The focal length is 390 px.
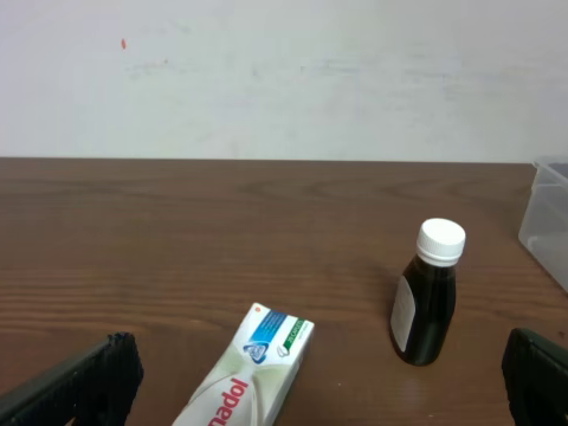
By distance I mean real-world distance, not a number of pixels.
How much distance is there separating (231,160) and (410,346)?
1.410 ft

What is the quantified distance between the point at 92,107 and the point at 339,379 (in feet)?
1.73

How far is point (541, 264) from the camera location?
39.0cm

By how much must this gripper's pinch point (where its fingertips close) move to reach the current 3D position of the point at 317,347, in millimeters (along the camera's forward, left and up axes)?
(212, -21, -74)

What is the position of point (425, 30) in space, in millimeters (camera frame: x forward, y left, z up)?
(521, -198, 256)

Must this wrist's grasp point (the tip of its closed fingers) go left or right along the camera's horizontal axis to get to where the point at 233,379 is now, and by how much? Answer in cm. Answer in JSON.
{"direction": "left", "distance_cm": 3.8}

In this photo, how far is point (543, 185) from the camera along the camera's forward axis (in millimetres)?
374

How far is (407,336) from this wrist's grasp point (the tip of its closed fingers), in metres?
0.21

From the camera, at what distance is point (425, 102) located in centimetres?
57.2

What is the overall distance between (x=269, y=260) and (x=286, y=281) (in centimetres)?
3.6

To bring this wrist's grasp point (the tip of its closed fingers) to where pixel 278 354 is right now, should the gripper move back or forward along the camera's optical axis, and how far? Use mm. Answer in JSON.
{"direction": "forward", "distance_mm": 168}

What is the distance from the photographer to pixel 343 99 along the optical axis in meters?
0.57

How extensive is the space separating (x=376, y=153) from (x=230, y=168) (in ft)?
0.77

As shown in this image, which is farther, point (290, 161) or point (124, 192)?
point (290, 161)

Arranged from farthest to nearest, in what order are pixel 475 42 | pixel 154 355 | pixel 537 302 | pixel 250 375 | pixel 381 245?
pixel 475 42
pixel 381 245
pixel 537 302
pixel 154 355
pixel 250 375

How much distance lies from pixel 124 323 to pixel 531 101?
0.63 meters

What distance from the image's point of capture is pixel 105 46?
1.790 feet

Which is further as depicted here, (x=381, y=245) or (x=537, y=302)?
(x=381, y=245)

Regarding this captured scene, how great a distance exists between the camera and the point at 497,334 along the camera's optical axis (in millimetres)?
313

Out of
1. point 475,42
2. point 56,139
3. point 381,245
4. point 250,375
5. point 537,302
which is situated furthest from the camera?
point 56,139

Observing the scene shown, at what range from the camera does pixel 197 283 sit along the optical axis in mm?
376

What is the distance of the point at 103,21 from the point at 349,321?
1.640 feet

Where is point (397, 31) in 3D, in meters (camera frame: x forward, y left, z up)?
(0.523, -0.158, 0.253)

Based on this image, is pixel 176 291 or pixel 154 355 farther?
pixel 176 291

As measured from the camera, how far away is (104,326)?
331 millimetres

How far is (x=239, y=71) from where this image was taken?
0.56 metres

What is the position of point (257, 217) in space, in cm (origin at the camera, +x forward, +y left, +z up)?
(47.9, 3.2, -0.5)
